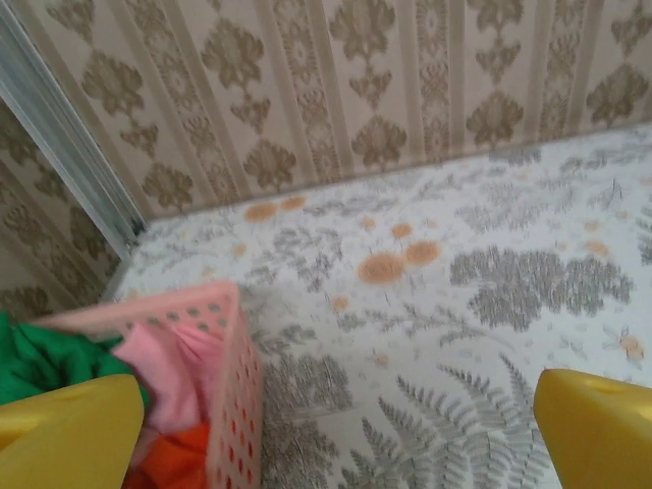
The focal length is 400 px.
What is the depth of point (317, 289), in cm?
35.8
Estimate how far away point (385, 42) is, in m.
0.422
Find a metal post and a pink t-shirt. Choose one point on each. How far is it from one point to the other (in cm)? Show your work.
Metal post: at (61, 132), depth ≈ 45.2 cm
Pink t-shirt: at (168, 377), depth ≈ 23.6 cm
Difference in the image plane ≈ 29.8 cm
Depth difference = 45.2 - 23.6 = 21.6 cm
Distance = sqrt(difference in the image plane^2 + depth difference^2) = sqrt(29.8^2 + 21.6^2) = 36.8 cm
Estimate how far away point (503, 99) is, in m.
0.464
